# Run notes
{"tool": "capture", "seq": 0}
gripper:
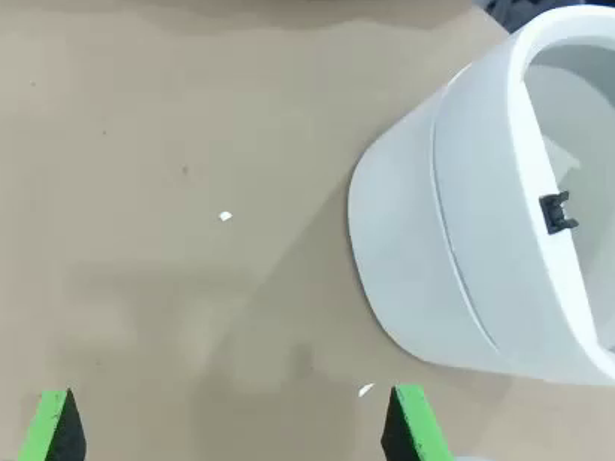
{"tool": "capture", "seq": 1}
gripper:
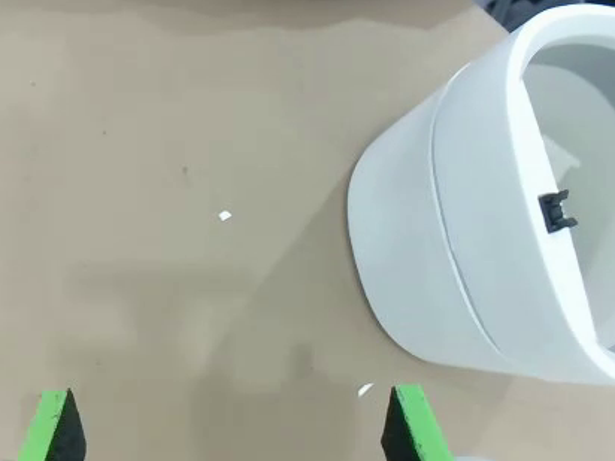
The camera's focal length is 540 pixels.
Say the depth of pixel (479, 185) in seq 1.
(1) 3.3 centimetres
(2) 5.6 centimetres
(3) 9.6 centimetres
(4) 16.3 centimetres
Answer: 4
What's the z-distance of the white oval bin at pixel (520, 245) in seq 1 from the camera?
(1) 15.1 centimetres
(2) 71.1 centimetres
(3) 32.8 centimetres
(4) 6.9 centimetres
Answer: 1
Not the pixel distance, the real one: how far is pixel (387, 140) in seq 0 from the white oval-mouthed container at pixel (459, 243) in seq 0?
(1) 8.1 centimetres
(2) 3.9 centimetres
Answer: 1
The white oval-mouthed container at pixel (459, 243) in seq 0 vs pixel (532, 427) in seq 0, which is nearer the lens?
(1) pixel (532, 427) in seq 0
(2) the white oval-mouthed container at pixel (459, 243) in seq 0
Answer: 2
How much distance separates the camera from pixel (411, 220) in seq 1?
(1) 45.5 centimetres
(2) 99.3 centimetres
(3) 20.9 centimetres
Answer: 3
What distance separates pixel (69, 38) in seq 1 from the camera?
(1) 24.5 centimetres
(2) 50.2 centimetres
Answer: 1
